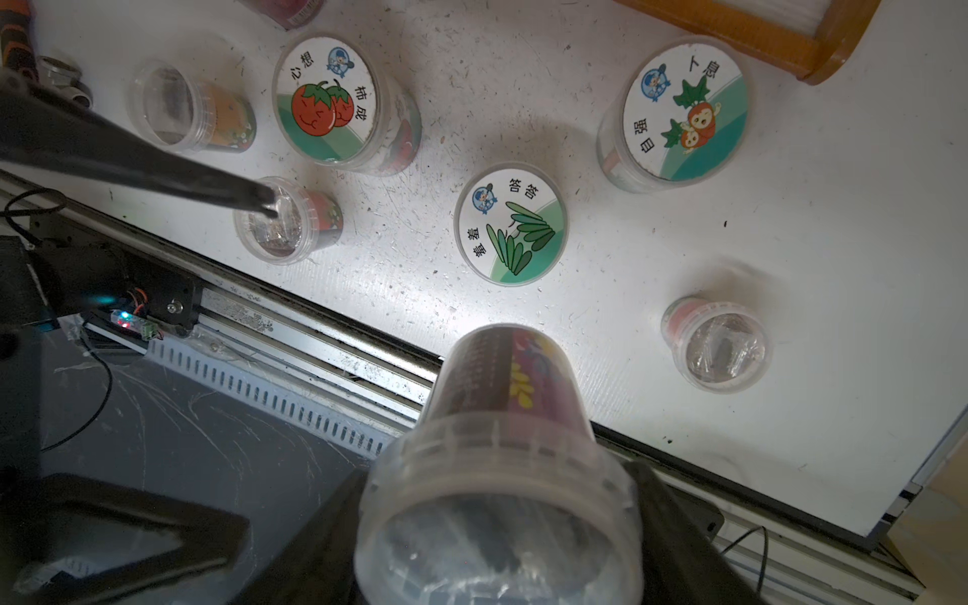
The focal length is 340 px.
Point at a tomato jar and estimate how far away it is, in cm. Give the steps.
Location: (348, 114)
Opposite edges: (306, 157), (378, 69)
Apparent size = sqrt((378 - 306)^2 + (157 - 69)^2) = 114 px
True size ≈ 7.9 cm
Distance = focal length * true size / apparent size = 340 * 7.9 / 114 = 23.6 cm
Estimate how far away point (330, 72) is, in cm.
23.4
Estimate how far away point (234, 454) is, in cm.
41.6
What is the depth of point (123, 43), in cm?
32.9
